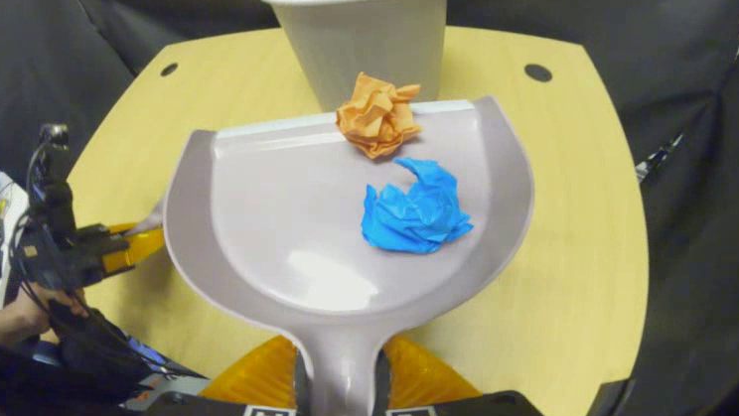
The distance from the dustpan at [300, 234] to the orange paper ball at [378, 114] is 3 inches.
The scene depth at the dustpan at [300, 234] is 7 inches.
The distance between the lens and the point at [510, 140] is 6 inches.
